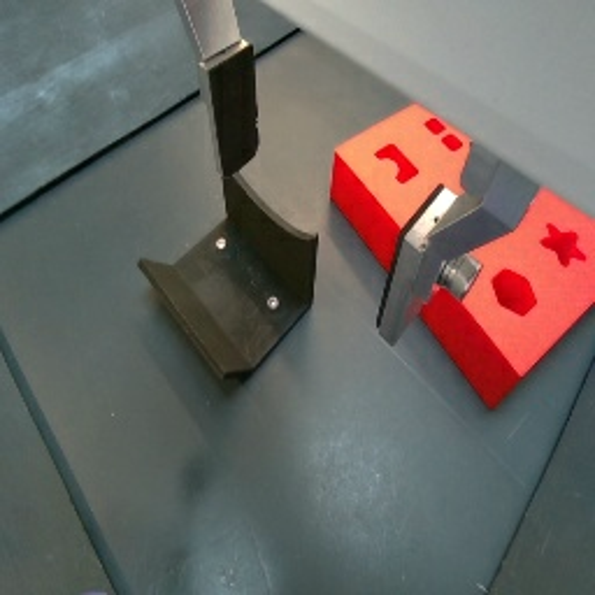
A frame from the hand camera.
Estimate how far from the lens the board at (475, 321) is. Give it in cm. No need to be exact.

29

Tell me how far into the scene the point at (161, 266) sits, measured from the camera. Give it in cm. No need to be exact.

34

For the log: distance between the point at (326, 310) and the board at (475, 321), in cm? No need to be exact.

13

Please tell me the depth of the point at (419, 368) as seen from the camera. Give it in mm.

320

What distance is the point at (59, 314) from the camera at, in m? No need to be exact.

0.34

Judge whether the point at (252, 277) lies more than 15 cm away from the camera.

yes

